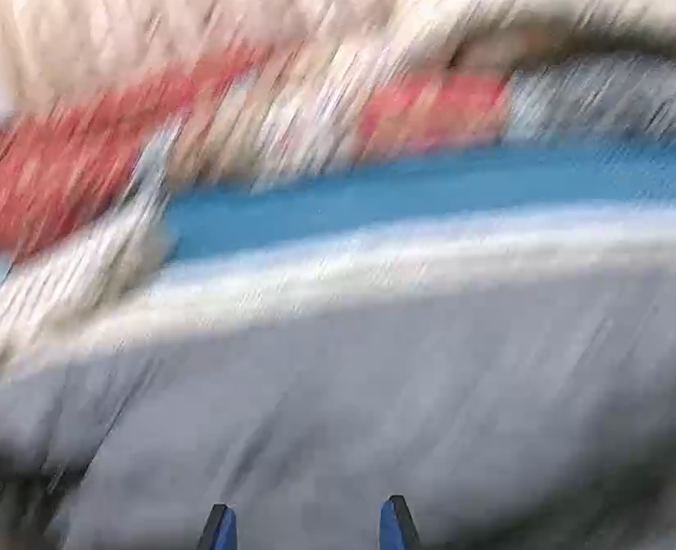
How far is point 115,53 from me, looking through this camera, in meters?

Approximately 1.397 m.

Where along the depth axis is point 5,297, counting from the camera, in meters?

0.620 m, roughly.

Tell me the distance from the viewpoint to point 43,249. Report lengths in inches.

Around 38.1 in.

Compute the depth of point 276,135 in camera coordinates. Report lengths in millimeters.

It's about 834 mm away.

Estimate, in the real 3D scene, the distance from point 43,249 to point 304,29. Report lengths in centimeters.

I'd say 90.5 cm.

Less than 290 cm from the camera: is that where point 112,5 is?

yes

